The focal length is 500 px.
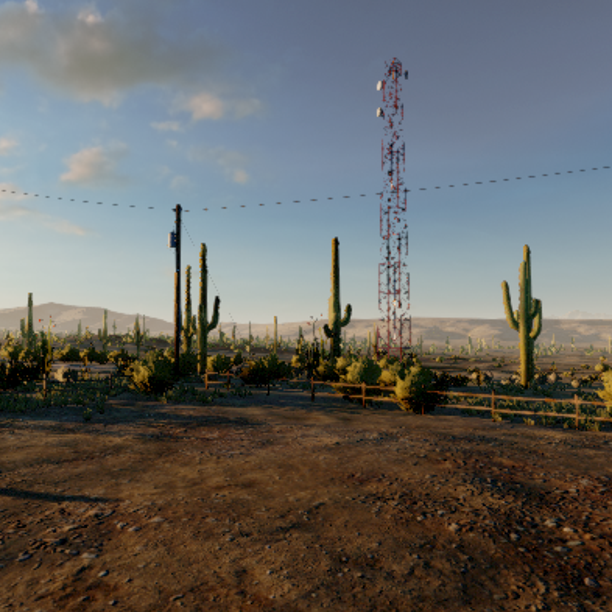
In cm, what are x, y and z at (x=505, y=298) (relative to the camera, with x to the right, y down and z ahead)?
(1299, -30, 3270)

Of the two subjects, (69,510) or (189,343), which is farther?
(189,343)

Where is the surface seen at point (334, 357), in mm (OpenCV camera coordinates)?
(1782, 3523, 32090)

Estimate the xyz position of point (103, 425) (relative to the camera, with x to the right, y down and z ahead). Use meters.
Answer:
(-5.32, 3.22, 12.88)

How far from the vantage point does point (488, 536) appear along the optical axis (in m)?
5.24

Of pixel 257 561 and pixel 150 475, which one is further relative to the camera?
pixel 150 475

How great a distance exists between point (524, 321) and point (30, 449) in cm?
2976

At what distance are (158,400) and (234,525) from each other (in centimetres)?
1405

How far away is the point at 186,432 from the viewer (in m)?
12.3

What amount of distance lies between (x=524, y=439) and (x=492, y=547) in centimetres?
774

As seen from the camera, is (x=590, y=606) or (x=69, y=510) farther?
(x=69, y=510)

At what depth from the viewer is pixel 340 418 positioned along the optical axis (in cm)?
1599

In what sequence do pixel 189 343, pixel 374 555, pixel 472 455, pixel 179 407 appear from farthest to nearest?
1. pixel 189 343
2. pixel 179 407
3. pixel 472 455
4. pixel 374 555

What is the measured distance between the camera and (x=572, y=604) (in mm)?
3833

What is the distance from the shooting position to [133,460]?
29.8 ft

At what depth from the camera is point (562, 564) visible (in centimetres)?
461

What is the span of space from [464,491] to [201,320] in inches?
1088

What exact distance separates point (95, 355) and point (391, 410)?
49.2m

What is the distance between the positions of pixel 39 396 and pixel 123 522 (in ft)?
47.6

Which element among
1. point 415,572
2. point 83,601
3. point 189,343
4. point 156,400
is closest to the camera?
point 83,601

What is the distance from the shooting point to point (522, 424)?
50.1ft

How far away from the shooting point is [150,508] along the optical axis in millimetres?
6038

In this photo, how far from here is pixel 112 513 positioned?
593 centimetres
